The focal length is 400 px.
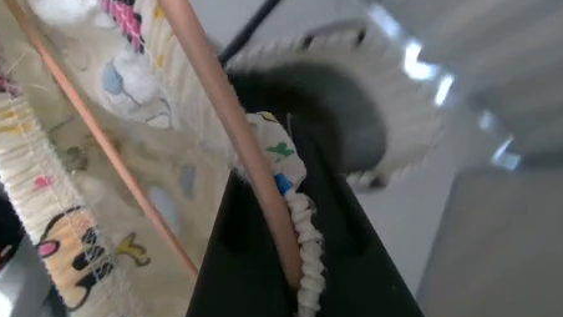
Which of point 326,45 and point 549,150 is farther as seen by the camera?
point 549,150

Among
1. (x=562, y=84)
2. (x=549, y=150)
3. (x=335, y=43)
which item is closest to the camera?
(x=335, y=43)

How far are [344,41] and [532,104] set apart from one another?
3.393ft

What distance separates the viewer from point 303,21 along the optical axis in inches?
54.41

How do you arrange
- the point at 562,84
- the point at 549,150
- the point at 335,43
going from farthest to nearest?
1. the point at 549,150
2. the point at 562,84
3. the point at 335,43

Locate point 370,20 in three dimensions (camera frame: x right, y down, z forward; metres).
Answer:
(0.326, -0.511, 1.517)

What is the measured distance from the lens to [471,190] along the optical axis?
149.9 cm

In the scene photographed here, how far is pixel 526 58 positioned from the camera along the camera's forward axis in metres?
1.34

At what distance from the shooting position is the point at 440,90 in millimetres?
1617

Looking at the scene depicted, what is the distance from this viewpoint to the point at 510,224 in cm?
131.2

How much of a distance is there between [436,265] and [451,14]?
0.83 m

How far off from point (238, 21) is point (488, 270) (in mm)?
1062

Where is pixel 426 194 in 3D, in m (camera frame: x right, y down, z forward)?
(0.515, 0.126, 1.515)

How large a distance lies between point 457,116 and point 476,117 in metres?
0.09

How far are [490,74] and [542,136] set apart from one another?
1.181 ft

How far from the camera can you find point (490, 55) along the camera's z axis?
4.630 ft

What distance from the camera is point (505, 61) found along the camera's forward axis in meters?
1.40

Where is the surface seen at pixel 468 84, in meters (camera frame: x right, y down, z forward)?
(0.680, -0.273, 1.538)

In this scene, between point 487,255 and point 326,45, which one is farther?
point 487,255

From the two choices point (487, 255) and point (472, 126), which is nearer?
point (487, 255)

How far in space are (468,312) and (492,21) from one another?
880 millimetres

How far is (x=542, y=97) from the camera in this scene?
147.1cm

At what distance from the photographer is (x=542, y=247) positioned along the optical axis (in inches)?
47.18
